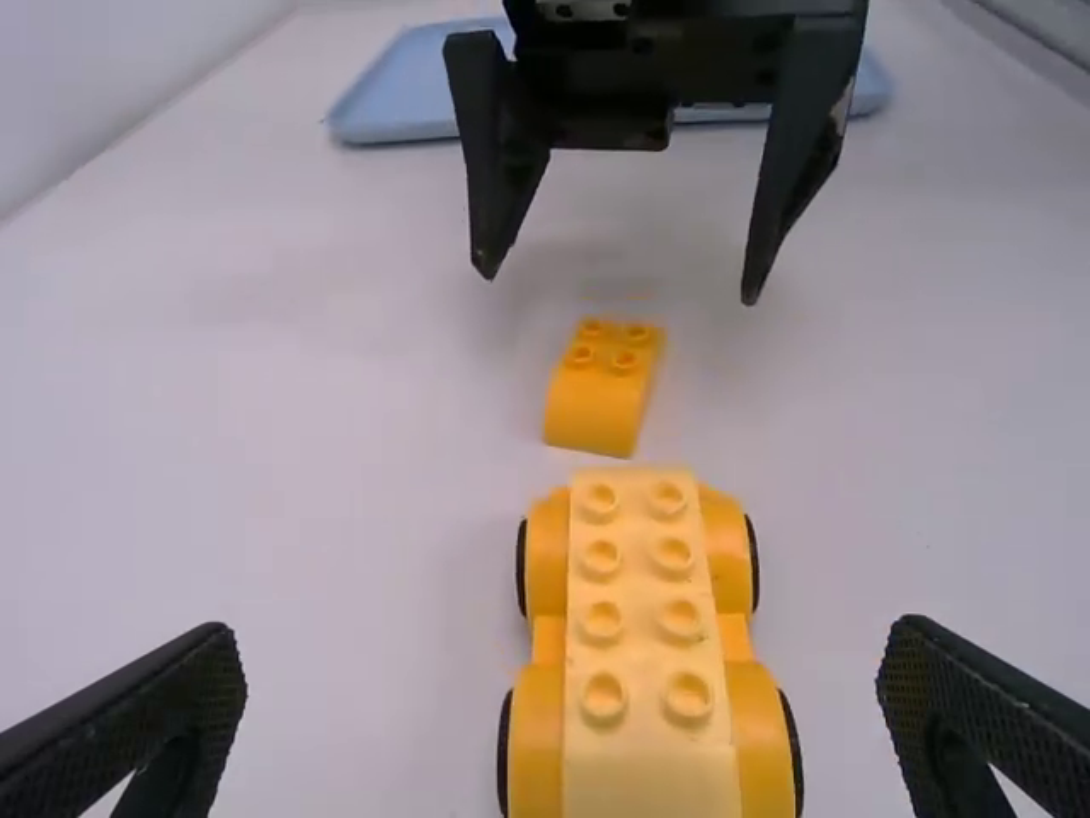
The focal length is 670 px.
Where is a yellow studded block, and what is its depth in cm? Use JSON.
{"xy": [603, 379], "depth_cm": 22.4}
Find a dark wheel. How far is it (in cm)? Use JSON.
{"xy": [504, 711], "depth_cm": 14.5}
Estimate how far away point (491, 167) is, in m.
0.223
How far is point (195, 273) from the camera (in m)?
0.344
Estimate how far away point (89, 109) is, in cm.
50.0
